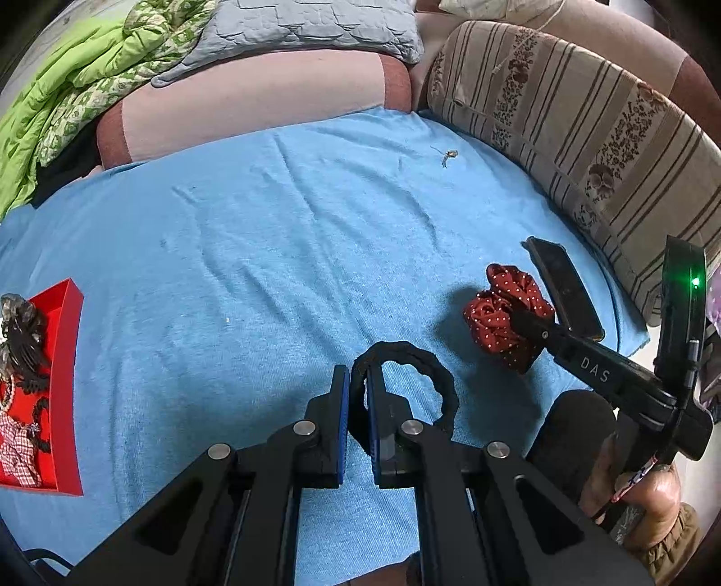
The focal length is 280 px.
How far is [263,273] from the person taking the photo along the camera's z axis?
10.24 inches

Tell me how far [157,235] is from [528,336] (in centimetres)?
41.6

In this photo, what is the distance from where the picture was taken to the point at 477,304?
0.674ft

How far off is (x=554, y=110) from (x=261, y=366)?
60.7 centimetres

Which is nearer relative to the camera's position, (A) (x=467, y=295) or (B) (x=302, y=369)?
(B) (x=302, y=369)

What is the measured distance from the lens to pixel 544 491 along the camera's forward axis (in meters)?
0.045

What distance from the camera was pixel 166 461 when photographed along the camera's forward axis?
14.6 cm

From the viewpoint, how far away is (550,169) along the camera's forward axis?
1.265ft

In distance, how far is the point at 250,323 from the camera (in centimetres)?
22.8

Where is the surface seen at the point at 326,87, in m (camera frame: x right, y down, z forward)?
(-0.073, -0.491, 0.496)

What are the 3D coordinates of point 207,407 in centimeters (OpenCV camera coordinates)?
(-11.6, 8.2, 17.9)

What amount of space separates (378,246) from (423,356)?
192 mm

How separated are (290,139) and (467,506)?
0.551 metres

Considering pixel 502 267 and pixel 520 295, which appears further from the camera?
pixel 502 267

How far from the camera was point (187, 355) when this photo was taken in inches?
7.92

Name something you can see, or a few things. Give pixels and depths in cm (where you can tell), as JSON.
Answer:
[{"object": "black braided hair tie", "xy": [424, 365]}, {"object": "striped cushion", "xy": [586, 135]}, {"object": "green blanket", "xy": [68, 95]}, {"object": "red tray", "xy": [68, 343]}, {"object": "blue sheet", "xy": [271, 253], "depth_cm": 28.0}]

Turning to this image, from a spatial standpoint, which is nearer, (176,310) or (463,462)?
(463,462)

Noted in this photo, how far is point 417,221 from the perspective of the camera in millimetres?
331
